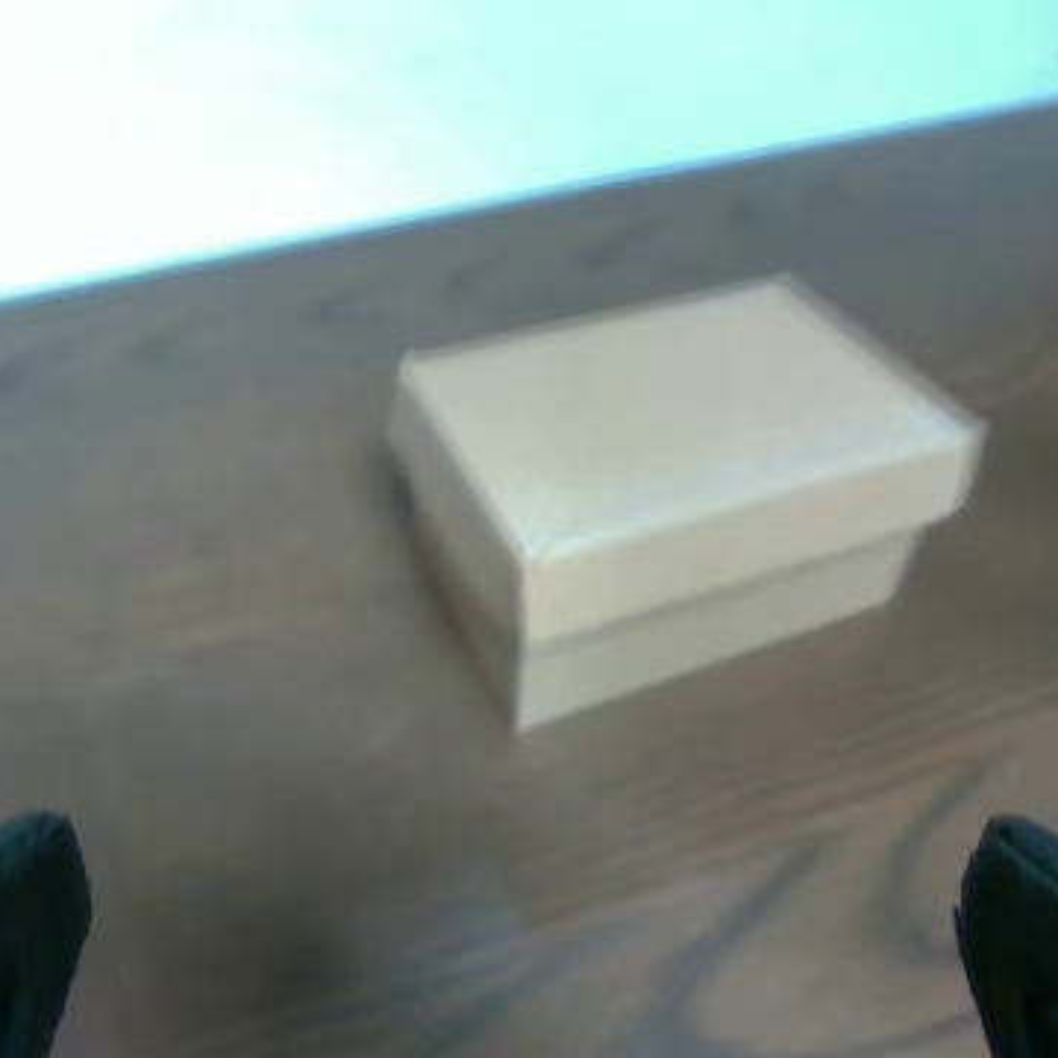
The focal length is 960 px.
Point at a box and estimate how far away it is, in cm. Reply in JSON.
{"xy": [680, 459], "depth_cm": 35.7}
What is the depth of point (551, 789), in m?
0.377
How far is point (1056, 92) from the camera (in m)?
0.925
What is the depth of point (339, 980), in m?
0.323
